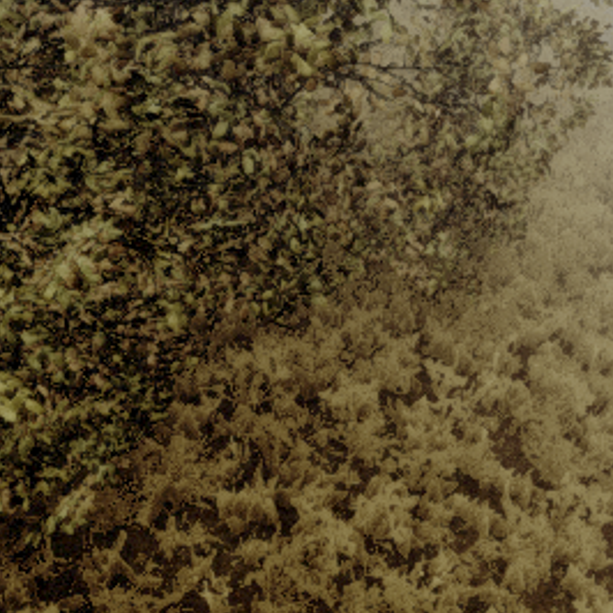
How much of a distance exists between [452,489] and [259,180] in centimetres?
334

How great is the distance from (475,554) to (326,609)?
1.40 meters

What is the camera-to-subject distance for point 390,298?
830cm

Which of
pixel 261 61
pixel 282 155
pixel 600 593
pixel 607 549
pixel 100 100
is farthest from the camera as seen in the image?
pixel 607 549

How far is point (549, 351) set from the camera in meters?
7.81

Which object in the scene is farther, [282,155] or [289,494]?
[289,494]

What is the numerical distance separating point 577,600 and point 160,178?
4.51m

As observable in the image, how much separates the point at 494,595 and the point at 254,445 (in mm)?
2472

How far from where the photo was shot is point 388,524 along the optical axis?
619 cm

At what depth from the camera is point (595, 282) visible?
8.88 m

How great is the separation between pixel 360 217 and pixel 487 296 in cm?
171

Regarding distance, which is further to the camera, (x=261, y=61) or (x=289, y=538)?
(x=289, y=538)

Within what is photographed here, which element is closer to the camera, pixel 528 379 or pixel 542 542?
pixel 542 542

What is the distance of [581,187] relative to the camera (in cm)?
1053

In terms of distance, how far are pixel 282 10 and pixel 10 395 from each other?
2.53 metres

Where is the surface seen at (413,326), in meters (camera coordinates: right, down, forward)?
(1.20, 0.21, 7.84)

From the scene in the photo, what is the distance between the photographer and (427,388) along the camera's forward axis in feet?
24.9

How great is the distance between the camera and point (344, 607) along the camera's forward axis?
553 centimetres

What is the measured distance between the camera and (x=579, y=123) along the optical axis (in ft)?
23.2

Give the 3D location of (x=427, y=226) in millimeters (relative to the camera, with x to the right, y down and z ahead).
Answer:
(1274, -809, 7396)

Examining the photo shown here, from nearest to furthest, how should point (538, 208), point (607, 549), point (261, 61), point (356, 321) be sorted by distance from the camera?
point (261, 61), point (607, 549), point (356, 321), point (538, 208)

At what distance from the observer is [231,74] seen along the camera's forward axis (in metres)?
4.12

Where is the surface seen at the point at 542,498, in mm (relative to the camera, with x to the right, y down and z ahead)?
(2216, 1790, 6555)
